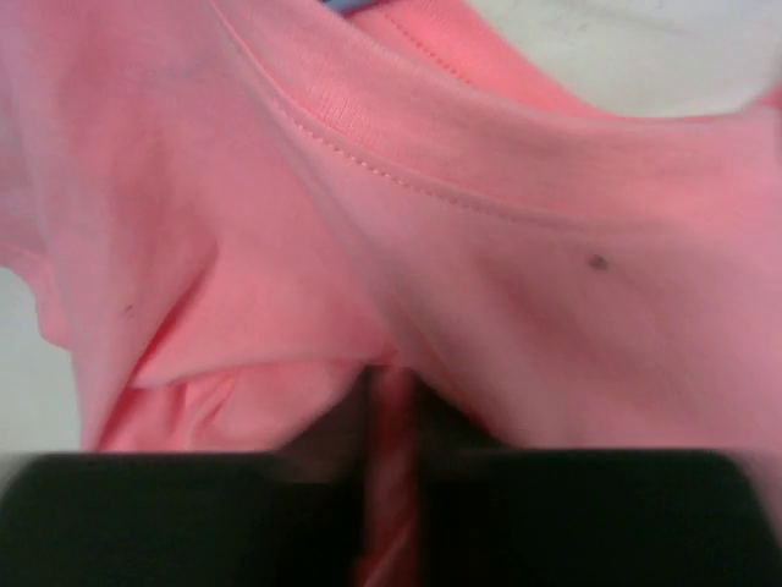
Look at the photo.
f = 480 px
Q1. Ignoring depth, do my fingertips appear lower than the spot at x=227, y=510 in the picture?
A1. No.

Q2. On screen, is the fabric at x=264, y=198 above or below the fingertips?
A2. Above.

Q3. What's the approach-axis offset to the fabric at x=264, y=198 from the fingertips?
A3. 5.3 cm.

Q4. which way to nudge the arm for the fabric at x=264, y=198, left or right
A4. Left.

